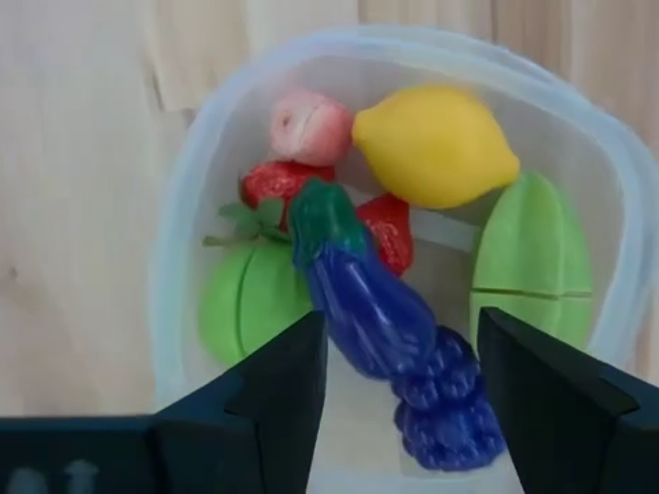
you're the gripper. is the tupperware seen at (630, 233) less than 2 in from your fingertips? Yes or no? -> no
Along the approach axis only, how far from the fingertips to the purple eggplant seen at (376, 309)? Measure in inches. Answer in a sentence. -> Moving straight along its axis, the tool tip reaches the level of the purple eggplant seen at (376, 309) after 1.2 in.
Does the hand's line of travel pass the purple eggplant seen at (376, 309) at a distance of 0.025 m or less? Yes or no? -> yes
